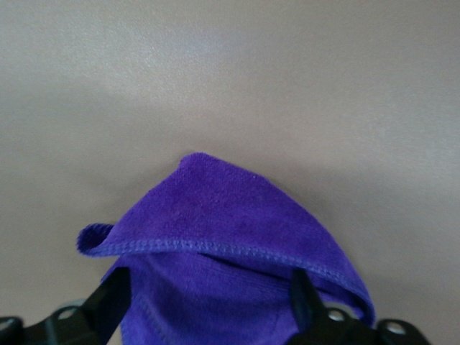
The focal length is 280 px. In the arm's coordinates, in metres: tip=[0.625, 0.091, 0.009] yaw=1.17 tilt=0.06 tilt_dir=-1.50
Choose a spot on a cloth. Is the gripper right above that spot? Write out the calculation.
Cloth: at (211, 244)
Going straight down, the gripper lands at: (213, 274)
Error right in the image ~ 0.003 m
Error up in the image ~ 0.033 m
Image right, in the arm's axes = (cos(yaw), sin(yaw)) = (cos(1.17), sin(1.17)) = (0.390, 0.921)
Image up, in the arm's axes = (-sin(yaw), cos(yaw)) = (-0.921, 0.390)
Move = error right * image right + error up * image up = 0.003 * (0.390, 0.921) + 0.033 * (-0.921, 0.390) = (-0.029, 0.016) m
Target = tip + move = (0.625, 0.091) + (-0.029, 0.016) = (0.596, 0.107) m
Length of the move = sqrt((-0.029)**2 + 0.016**2) = 0.033 m
Lined up (within 0.02 m)? 0.033 >= 0.02, so no
